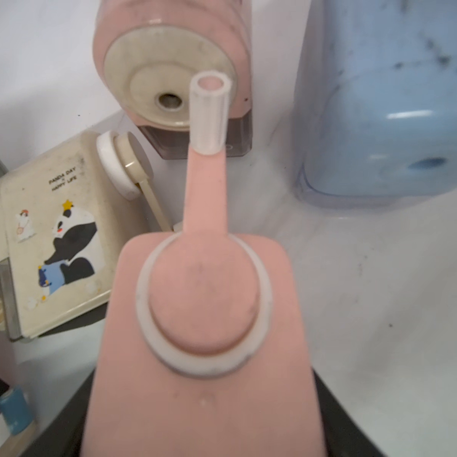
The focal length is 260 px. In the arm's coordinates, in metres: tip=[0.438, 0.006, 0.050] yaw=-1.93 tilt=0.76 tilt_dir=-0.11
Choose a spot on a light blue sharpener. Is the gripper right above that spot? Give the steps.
Light blue sharpener: pixel (434, 84)
Where the gripper would land: (197, 364)
Offset right in the picture ~ 0.063 m
Offset up in the picture ~ 0.064 m
Picture right, in the arm's axes = (cos(yaw), sin(yaw)) = (cos(-1.93), sin(-1.93)) = (-0.352, -0.936)
Picture up, in the arm's axes = (-sin(yaw), cos(yaw)) = (0.936, -0.352)
Move = offset right * picture right + offset up * picture up = 0.063 * (-0.352, -0.936) + 0.064 * (0.936, -0.352) = (0.038, -0.081) m
Goal = tip + move = (0.438, 0.006) + (0.038, -0.081) = (0.476, -0.075) m
Distance to move = sqrt(0.038**2 + (-0.081)**2) = 0.089 m
Lined up (within 0.02 m)? 0.089 >= 0.02, so no
